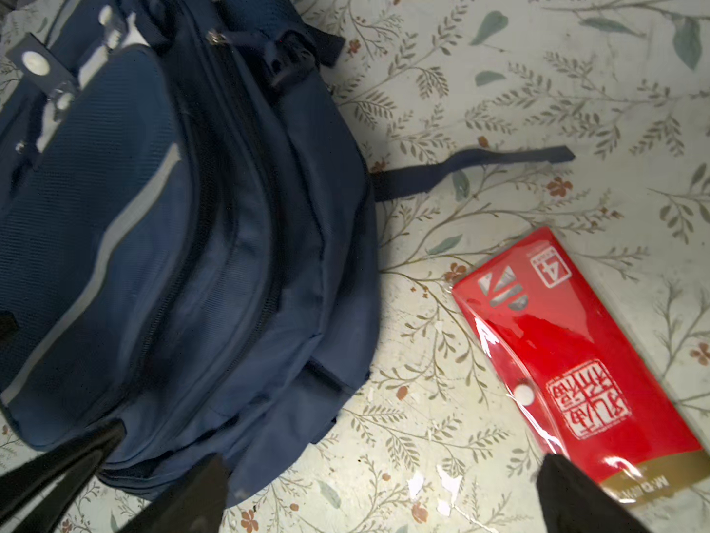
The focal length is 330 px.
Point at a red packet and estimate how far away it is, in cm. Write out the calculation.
Position in the image: (584, 354)
Endpoints: (526, 419), (631, 344)
Apparent size = sqrt((631 - 526)^2 + (419 - 344)^2) = 129 px
Real size: about 7.8 cm
Distance from the camera = focal length * real size / apparent size = 330 * 7.8 / 129 = 20.0 cm
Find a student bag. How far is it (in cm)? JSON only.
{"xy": [138, 227], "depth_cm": 17.2}
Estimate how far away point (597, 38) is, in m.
0.231
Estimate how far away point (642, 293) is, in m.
0.209
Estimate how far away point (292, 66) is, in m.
0.229
